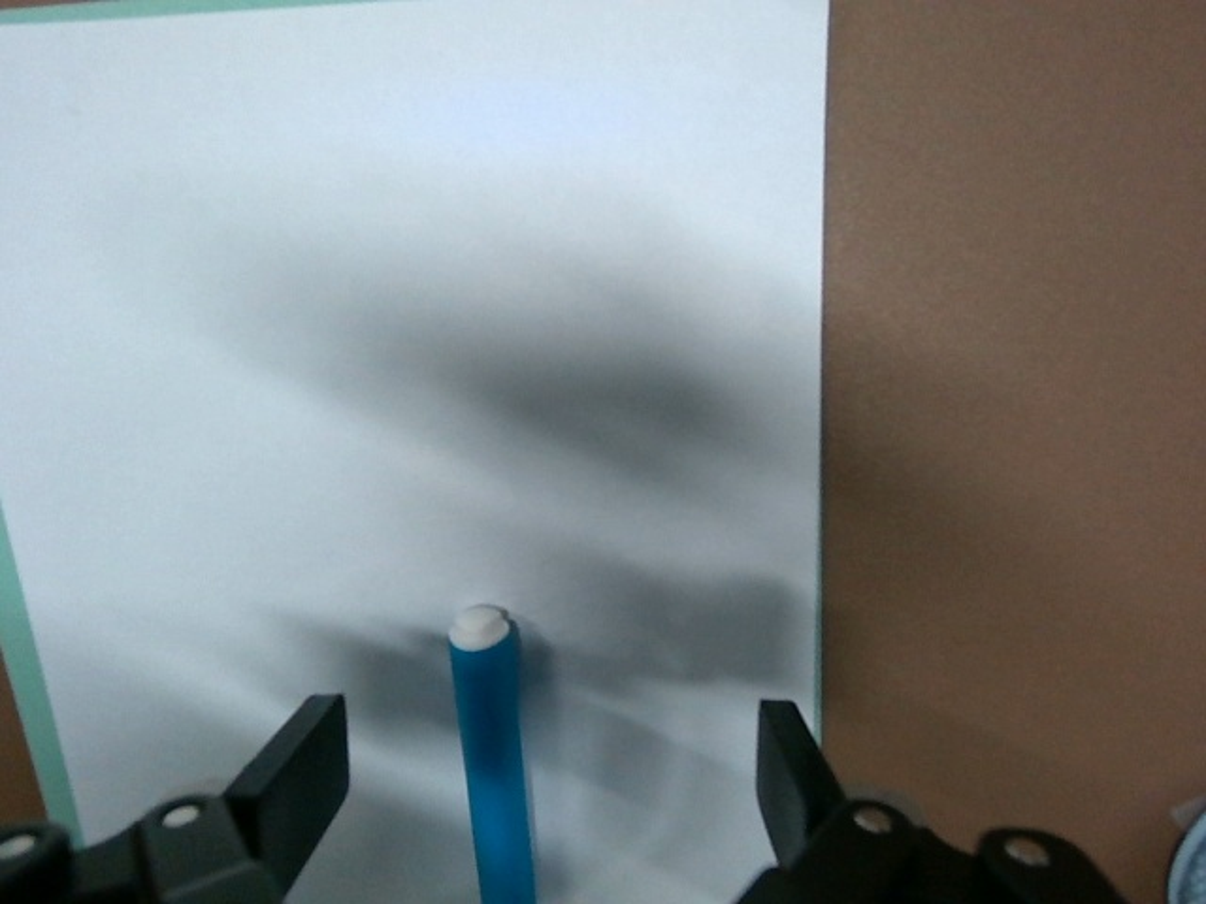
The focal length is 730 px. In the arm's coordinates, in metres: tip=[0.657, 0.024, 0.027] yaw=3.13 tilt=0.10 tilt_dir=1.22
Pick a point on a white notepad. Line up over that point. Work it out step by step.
White notepad: at (411, 309)
Spot straight below the gripper: (569, 657)
Gap right in the picture ≈ -0.035 m
Gap up in the picture ≈ 0.091 m
Picture right, in the arm's axes = (cos(yaw), sin(yaw)) = (cos(3.13), sin(3.13)) = (-1.000, 0.012)
Picture up, in the arm's axes = (-sin(yaw), cos(yaw)) = (-0.012, -1.000)
Move = gap right × picture right + gap up × picture up = -0.035 × (-1.000, 0.012) + 0.091 × (-0.012, -1.000) = (0.034, -0.091) m
Goal = tip + move = (0.657, 0.024) + (0.034, -0.091) = (0.691, -0.067) m
Length of the move = √(0.034² + (-0.091)²) = 0.097 m
Lined up before the move (within 0.02 m)? 0.097 ≥ 0.02, so no
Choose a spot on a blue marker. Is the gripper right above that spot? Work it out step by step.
Blue marker: at (483, 639)
Spot straight below the gripper: (569, 657)
Gap right in the picture ≈ -0.020 m
Gap up in the picture ≈ 0.010 m
Picture right, in the arm's axes = (cos(yaw), sin(yaw)) = (cos(3.13), sin(3.13)) = (-1.000, 0.012)
Picture up, in the arm's axes = (-sin(yaw), cos(yaw)) = (-0.012, -1.000)
Move = gap right × picture right + gap up × picture up = -0.020 × (-1.000, 0.012) + 0.010 × (-0.012, -1.000) = (0.020, -0.010) m
Goal = tip + move = (0.657, 0.024) + (0.020, -0.010) = (0.677, 0.014) m
Length of the move = √(0.020² + (-0.010)²) = 0.022 m
Lined up (within 0.02 m)? 0.022 ≥ 0.02, so no
